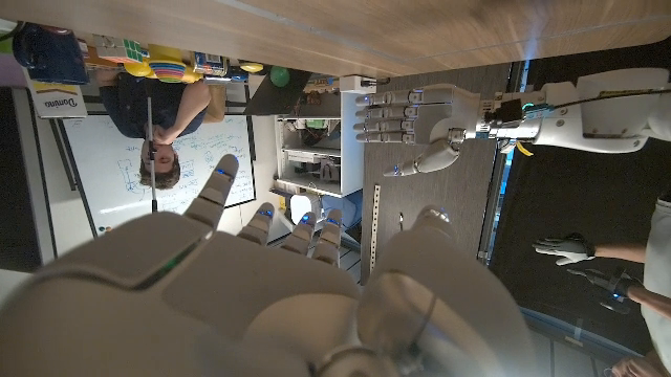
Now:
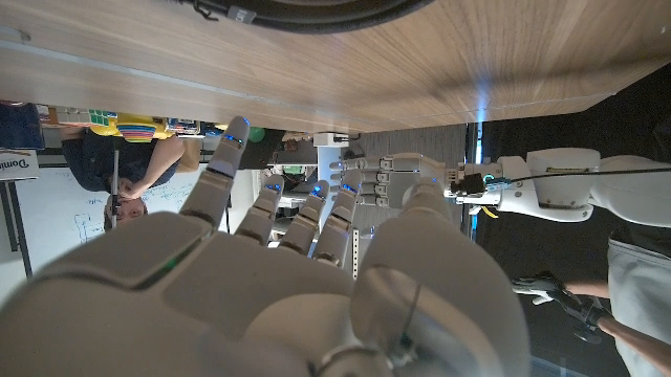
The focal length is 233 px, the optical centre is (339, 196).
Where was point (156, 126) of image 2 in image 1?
[185, 66]
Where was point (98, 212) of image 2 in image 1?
[136, 158]
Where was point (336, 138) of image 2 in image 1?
[363, 82]
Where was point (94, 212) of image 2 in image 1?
[134, 158]
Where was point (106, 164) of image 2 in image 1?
[140, 111]
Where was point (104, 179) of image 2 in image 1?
[139, 126]
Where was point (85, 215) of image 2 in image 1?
[126, 161]
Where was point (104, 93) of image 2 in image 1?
[137, 15]
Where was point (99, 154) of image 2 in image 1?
[133, 101]
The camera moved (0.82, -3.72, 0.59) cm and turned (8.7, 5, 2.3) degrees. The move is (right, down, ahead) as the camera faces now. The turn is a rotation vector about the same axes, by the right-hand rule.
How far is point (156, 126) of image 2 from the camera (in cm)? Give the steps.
In image 1: (185, 66)
Lens distortion: small, but non-square pixels can throw off triangulation
Depth by eye ~ 61.1 cm
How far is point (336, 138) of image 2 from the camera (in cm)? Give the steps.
In image 1: (363, 82)
Lens distortion: small, but non-square pixels can throw off triangulation
Depth by eye ~ 73.0 cm
